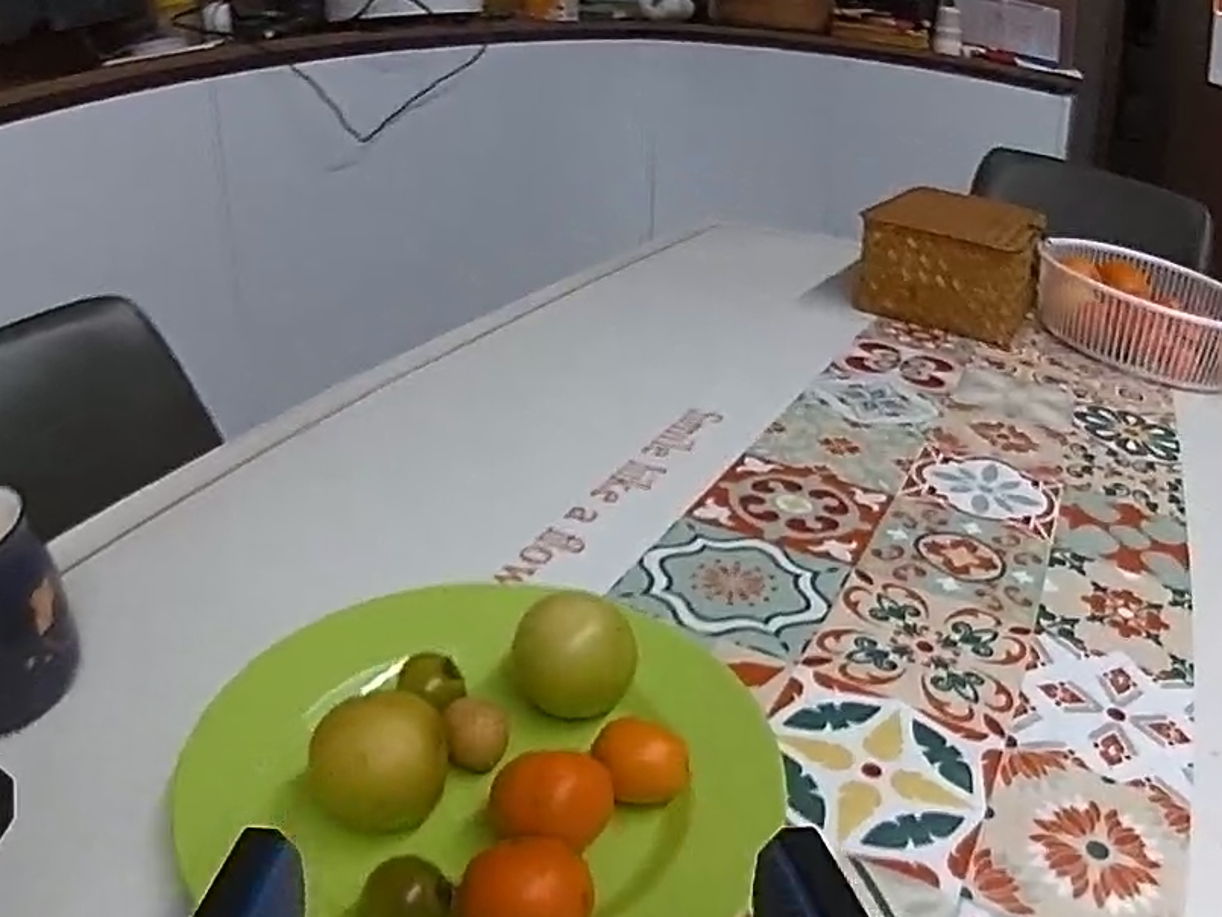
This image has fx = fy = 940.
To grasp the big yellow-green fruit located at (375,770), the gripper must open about 47 mm.
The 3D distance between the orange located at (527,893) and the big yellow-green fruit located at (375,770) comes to 69 mm.
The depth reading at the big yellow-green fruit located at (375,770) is 300 mm.
